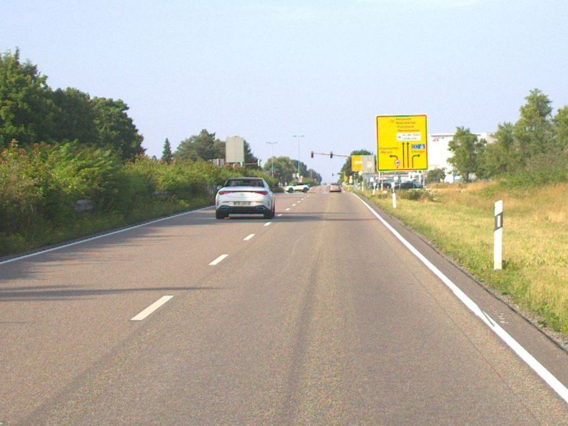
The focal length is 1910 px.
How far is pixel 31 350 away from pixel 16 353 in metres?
0.41

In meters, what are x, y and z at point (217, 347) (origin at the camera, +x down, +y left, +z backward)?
(1.17, 0.58, -16.77)

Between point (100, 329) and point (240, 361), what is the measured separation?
3.50 metres

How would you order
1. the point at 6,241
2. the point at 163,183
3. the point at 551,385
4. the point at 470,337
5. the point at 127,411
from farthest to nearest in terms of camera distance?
1. the point at 163,183
2. the point at 6,241
3. the point at 470,337
4. the point at 551,385
5. the point at 127,411

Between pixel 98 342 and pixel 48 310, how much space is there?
4.07 meters

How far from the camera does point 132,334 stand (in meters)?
18.1

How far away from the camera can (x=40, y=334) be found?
18118mm

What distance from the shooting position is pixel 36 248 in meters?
36.5

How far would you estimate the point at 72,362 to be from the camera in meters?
15.5

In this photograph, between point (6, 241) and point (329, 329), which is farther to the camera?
point (6, 241)

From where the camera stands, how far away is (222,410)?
12.5m

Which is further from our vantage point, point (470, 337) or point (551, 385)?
point (470, 337)

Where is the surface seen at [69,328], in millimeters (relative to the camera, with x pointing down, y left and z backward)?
(1120, 2100, -18741)

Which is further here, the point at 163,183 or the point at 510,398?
the point at 163,183

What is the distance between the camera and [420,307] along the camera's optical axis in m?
21.8

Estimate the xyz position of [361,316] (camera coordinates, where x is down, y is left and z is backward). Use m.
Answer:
(1.10, -0.83, -20.37)

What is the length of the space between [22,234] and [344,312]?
18.5 metres

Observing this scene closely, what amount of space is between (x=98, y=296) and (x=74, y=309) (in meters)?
2.32

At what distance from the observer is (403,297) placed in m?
23.3

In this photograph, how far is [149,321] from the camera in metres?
19.6

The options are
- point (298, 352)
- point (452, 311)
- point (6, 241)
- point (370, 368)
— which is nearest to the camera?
point (370, 368)

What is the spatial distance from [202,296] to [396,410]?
1155cm

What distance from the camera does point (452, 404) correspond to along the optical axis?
1276 cm
